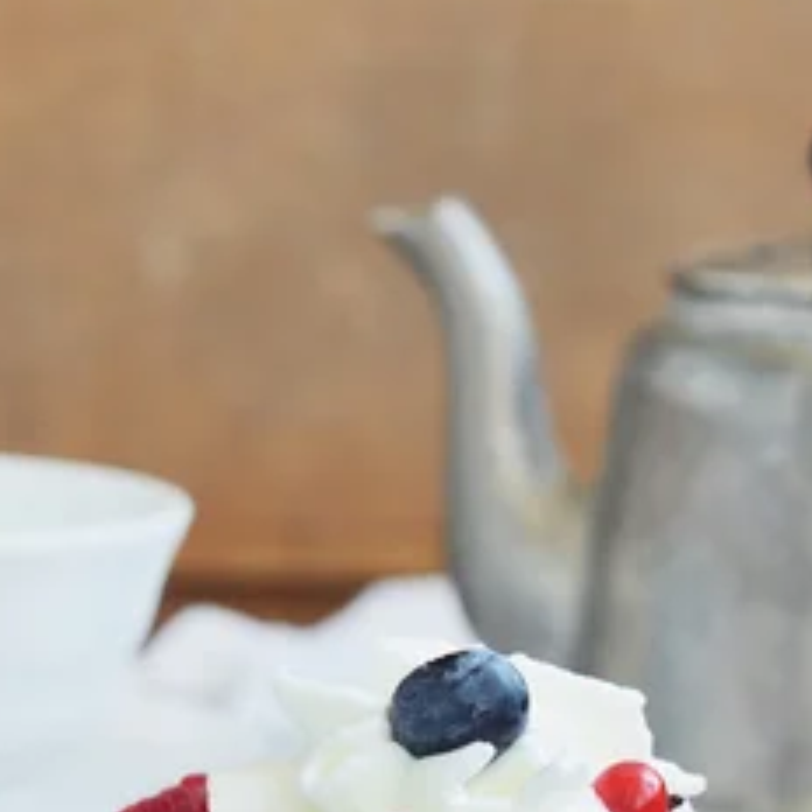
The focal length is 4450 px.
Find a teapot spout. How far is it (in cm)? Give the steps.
Location: (498, 439)
Edge pixels: (446, 201), (544, 656)
Size in pixels = sqrt((544 - 446)^2 + (656 - 201)^2) = 465 px
Actual size ≈ 7.6 cm
Distance from the camera = focal length * actual size / size in pixels = 4450 * 7.6 / 465 = 72.7 cm
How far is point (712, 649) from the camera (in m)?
0.660
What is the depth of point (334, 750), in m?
0.506
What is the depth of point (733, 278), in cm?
67.4
